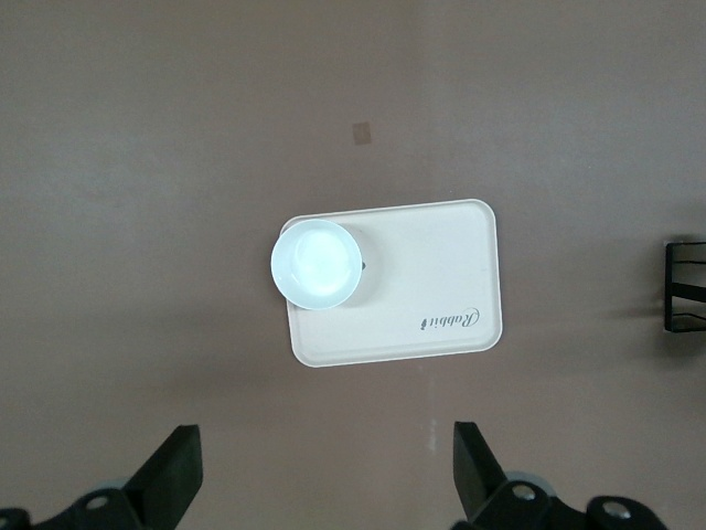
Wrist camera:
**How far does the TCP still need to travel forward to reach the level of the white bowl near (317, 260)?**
43.8 cm

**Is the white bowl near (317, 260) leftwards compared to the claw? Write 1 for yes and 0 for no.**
1

